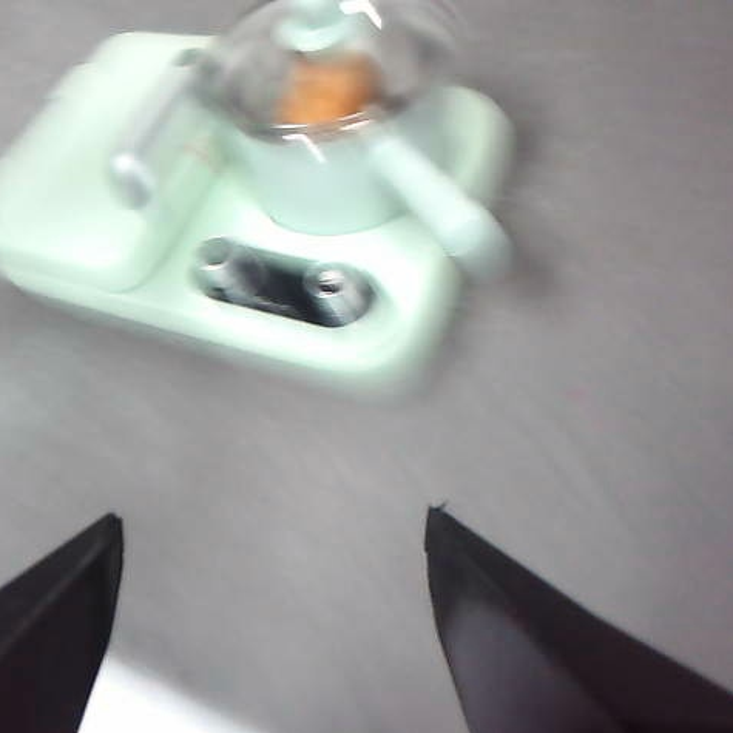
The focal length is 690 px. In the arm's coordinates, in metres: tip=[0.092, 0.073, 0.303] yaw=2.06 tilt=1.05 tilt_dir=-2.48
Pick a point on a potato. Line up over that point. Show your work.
Potato: at (321, 90)
Spot straight below the gripper: below the picture
Gap right in the picture ≈ -0.006 m
Gap up in the picture ≈ 0.366 m
Picture right, in the arm's axes = (cos(yaw), sin(yaw)) = (cos(2.06), sin(2.06)) = (-0.470, 0.883)
Picture up, in the arm's axes = (-sin(yaw), cos(yaw)) = (-0.883, -0.470)
Move = gap right × picture right + gap up × picture up = -0.006 × (-0.470, 0.883) + 0.366 × (-0.883, -0.470) = (-0.320, -0.177) m
Goal = tip + move = (0.092, 0.073) + (-0.320, -0.177) = (-0.228, -0.104) m
Distance to move = √((-0.320)² + (-0.177)²) = 0.366 m
Lined up before the move (within 0.02 m)? 0.366 ≥ 0.02, so no
